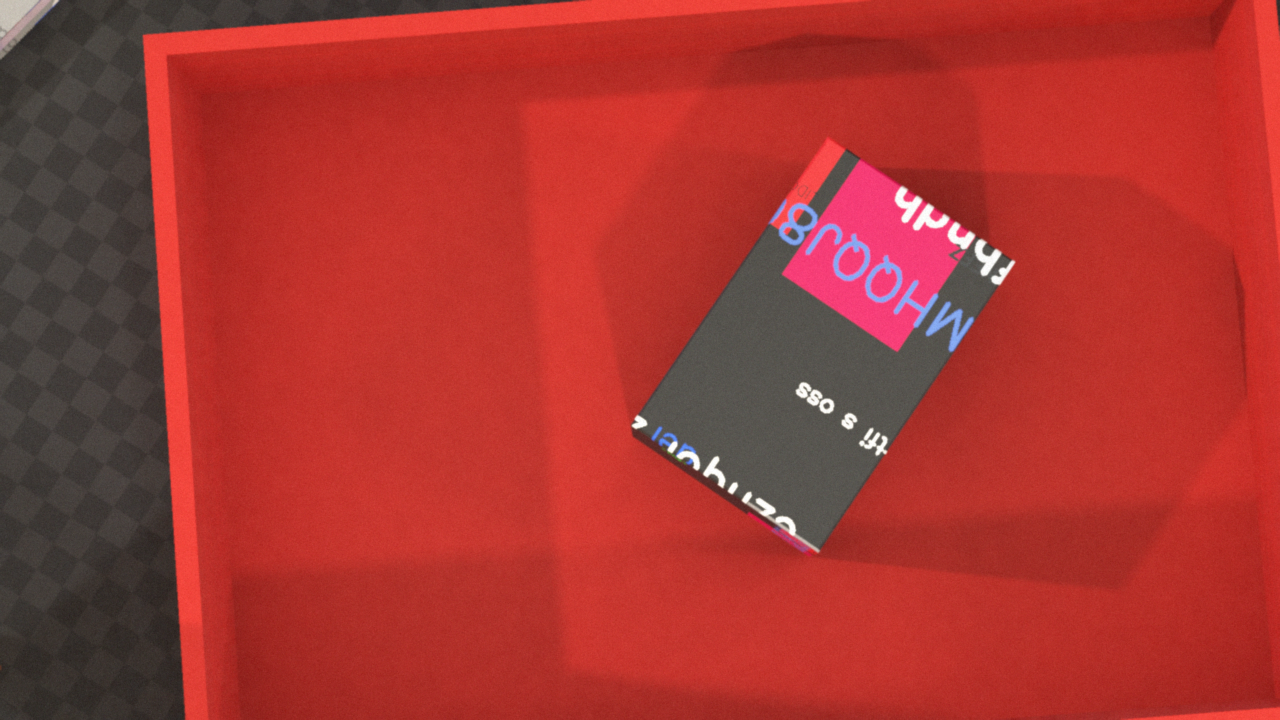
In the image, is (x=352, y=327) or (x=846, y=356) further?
(x=352, y=327)

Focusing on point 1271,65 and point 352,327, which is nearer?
point 1271,65

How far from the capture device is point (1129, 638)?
1001 millimetres

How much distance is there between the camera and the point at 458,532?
39.59 inches

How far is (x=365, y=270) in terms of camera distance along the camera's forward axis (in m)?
1.014

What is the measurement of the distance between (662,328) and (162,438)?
0.183 m

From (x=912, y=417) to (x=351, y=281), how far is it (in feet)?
0.678

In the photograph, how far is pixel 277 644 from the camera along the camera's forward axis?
1002 mm

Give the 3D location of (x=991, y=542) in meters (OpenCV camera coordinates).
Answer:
(0.125, 0.065, 1.004)

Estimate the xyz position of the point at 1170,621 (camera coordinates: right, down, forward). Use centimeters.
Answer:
(18.8, 9.3, 100.1)

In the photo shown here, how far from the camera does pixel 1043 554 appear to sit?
1.003 m

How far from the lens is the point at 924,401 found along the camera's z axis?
3.309 feet

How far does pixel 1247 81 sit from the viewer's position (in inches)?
38.06

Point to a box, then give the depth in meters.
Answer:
[820, 347], 0.948 meters

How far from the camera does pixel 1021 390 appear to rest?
100.9 cm

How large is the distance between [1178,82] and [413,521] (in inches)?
12.48

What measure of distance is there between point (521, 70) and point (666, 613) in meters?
0.202

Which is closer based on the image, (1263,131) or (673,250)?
(1263,131)
